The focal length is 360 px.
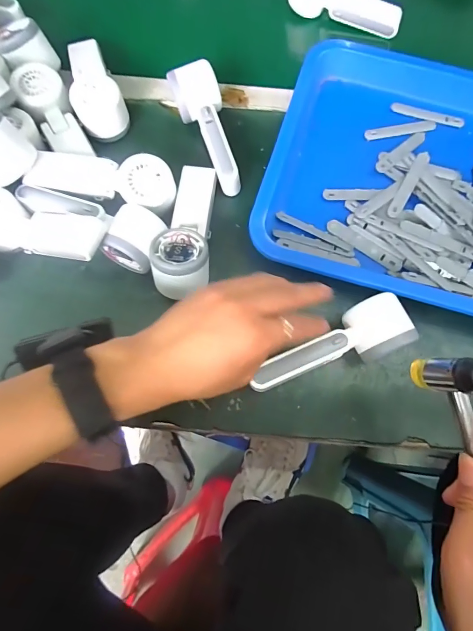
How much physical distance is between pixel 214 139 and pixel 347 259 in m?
0.20

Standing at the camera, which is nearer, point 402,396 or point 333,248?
point 402,396

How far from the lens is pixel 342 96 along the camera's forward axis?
0.47 metres

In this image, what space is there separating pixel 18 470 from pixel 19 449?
0.02m

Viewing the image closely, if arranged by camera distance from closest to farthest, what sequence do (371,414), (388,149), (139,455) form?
(371,414), (388,149), (139,455)

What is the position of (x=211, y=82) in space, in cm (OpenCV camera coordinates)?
(-3.0, -28.1, 42.3)

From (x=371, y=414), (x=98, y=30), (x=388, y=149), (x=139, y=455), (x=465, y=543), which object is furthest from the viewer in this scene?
(x=98, y=30)

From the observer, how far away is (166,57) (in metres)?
1.09

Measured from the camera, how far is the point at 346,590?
11.48 inches

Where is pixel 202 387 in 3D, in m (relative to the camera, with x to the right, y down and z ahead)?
(-0.024, 0.051, 0.259)

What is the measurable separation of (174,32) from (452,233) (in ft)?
3.40

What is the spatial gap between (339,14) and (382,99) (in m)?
0.17

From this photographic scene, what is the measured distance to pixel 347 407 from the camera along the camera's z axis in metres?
0.36

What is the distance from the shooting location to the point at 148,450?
0.61 m

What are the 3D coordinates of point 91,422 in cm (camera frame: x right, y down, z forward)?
(-9.3, 6.9, 23.4)

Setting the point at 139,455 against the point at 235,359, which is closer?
the point at 235,359

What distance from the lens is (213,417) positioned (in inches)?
14.20

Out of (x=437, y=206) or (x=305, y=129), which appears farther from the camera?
(x=305, y=129)

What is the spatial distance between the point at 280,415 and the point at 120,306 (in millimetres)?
214

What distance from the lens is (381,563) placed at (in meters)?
0.29

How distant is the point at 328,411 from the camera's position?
36.1cm

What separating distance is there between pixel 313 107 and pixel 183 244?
27.5 centimetres

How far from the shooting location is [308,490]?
0.97 meters
